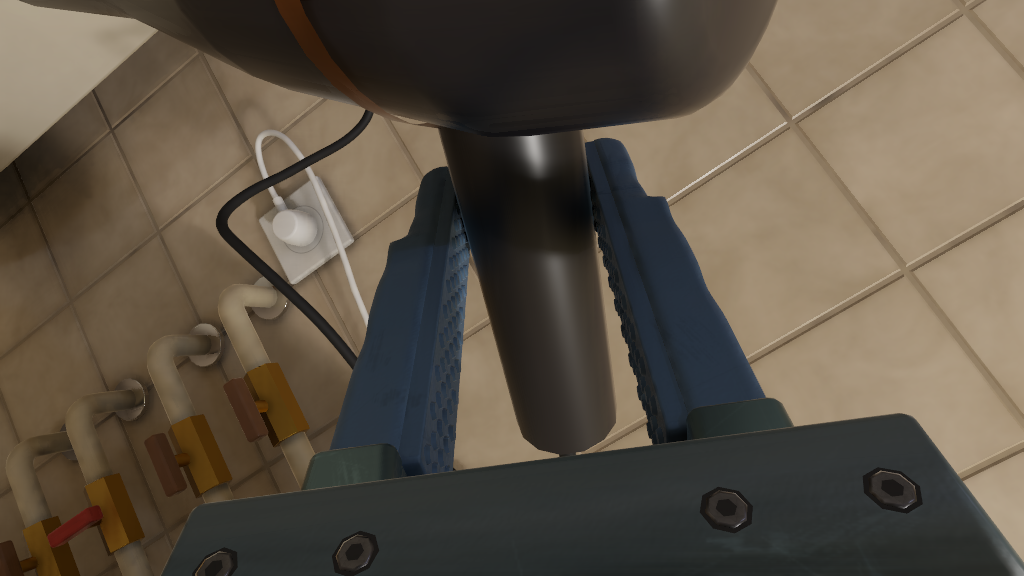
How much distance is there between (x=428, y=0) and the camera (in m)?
0.08

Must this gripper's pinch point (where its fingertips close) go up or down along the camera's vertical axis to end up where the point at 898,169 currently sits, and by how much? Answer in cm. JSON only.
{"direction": "up", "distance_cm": 6.5}

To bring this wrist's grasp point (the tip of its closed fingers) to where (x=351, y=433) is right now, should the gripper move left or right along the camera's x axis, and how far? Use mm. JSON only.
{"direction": "left", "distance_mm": 27}

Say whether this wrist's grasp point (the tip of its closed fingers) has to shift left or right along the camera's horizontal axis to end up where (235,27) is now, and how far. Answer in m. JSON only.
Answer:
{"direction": "left", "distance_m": 0.058}

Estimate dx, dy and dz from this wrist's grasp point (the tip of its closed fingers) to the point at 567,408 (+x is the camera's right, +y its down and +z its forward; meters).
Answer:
(0.012, 0.065, 0.001)

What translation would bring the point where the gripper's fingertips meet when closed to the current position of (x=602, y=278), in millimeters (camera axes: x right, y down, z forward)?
(78, 22, 362)

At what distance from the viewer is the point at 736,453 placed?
0.198 feet

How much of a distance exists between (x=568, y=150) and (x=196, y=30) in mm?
85

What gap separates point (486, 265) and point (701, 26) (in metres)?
0.08

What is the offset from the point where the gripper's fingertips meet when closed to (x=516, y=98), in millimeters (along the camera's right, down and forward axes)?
(-3, 0, -73)

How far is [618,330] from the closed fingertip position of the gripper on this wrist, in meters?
0.37

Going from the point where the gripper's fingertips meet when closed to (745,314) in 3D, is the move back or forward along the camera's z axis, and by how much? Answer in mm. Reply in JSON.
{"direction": "forward", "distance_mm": 327}

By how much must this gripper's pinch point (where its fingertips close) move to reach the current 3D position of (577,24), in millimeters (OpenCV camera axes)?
(5, -4, -90)

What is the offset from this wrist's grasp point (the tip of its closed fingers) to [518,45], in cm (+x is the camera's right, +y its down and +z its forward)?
(-0.3, -0.3, -8.4)

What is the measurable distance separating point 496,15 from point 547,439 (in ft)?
0.42

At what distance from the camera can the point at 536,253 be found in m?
0.14

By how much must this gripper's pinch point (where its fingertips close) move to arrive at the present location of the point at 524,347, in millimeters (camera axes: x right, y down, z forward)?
(0, 46, -11)

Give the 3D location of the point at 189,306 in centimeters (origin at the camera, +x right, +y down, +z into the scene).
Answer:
(-36.2, 2.1, 65.4)

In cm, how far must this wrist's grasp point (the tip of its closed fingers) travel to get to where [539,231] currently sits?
3.7

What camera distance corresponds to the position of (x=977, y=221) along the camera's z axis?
45.0 centimetres
